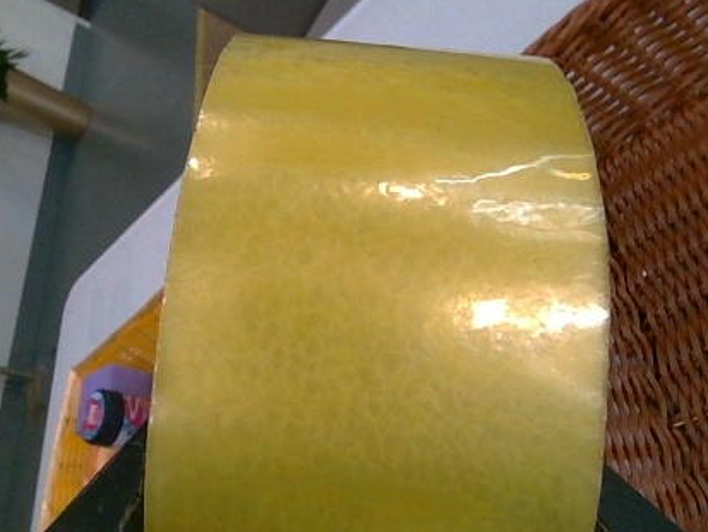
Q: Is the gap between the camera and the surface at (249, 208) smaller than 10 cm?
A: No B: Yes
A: B: Yes
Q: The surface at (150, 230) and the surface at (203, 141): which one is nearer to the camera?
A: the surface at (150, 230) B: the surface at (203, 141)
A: B: the surface at (203, 141)
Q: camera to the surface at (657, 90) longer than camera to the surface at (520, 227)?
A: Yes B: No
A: A: Yes
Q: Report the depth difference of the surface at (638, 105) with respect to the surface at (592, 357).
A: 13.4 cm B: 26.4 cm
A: B: 26.4 cm
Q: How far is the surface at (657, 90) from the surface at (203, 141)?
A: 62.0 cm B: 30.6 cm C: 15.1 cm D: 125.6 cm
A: B: 30.6 cm
